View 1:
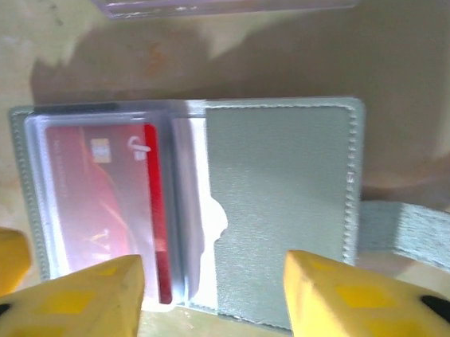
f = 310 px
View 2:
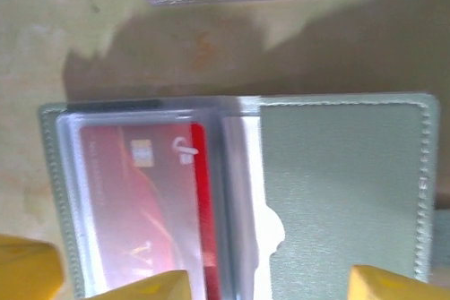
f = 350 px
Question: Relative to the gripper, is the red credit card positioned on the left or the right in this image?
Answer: Left

